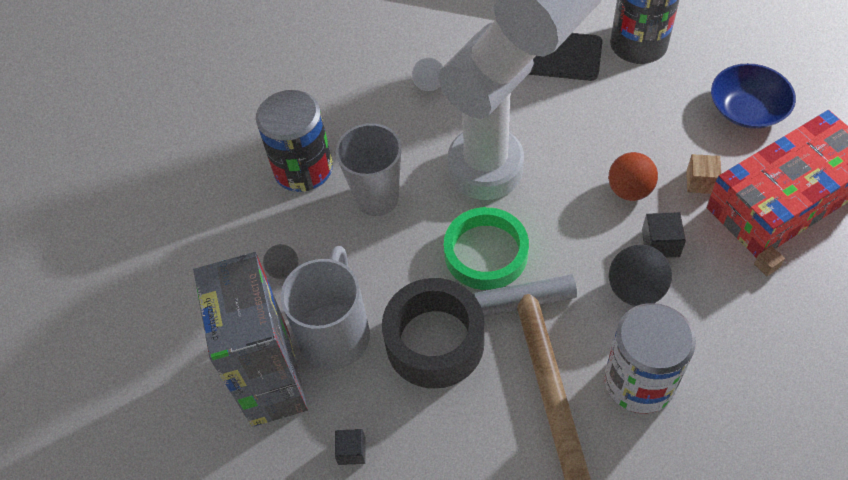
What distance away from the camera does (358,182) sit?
100.1cm

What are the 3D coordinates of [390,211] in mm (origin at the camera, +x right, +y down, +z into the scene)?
(-40, -34, 1074)

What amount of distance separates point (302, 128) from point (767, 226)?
51.8 centimetres

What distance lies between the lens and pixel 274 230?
1.069 metres

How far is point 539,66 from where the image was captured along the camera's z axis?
3.843 feet

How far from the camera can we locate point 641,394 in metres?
0.880

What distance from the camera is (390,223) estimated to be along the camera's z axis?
3.495ft

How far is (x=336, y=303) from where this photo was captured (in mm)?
1005

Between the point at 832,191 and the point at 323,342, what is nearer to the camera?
the point at 323,342

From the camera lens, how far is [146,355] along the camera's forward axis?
0.992 metres

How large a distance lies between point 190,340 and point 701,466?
1.826 feet

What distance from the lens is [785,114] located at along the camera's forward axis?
1.087m

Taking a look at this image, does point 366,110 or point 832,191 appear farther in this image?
point 366,110

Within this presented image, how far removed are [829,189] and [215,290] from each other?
659 millimetres

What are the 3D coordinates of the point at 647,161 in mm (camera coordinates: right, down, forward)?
(255, -90, 1026)

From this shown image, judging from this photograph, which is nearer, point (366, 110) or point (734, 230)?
point (734, 230)

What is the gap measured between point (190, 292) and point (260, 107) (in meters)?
0.226
